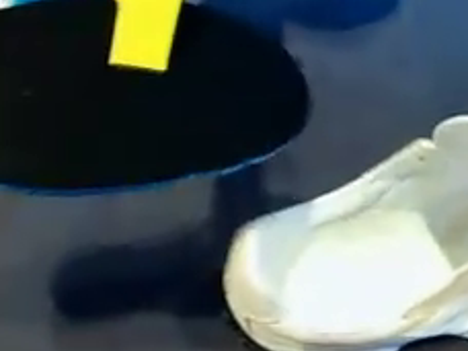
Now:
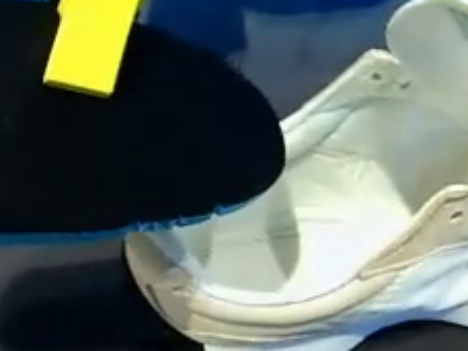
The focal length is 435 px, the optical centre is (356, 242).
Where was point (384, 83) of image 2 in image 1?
[427, 162]
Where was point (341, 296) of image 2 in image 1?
[390, 329]
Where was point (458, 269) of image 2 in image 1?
out of view
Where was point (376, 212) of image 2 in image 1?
[414, 250]
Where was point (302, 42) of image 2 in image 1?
[348, 77]
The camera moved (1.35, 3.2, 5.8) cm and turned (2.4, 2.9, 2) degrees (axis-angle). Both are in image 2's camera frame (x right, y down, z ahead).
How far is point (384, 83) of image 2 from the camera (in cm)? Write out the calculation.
Match in image 1: (427, 162)
Lens distortion: too large to triangulate
Depth by eye ≈ 17.3 cm
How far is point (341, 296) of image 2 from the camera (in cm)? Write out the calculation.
Match in image 1: (390, 329)
Lens distortion: small
With the camera's turn undone = (390, 329) rotated by (-2.4, -2.9, -2) degrees = (371, 347)
Disparity in y = 347 - 296 = 51 px
Pixels from centre = 347 - 242 = 105 px
Depth = (focal length × move down - pixels from centre × move ahead) / disparity = (435 × 3.2 - 105 × 5.8) / 51 = (1392 - 609) / 51 = 783 / 51 = 15.4 cm
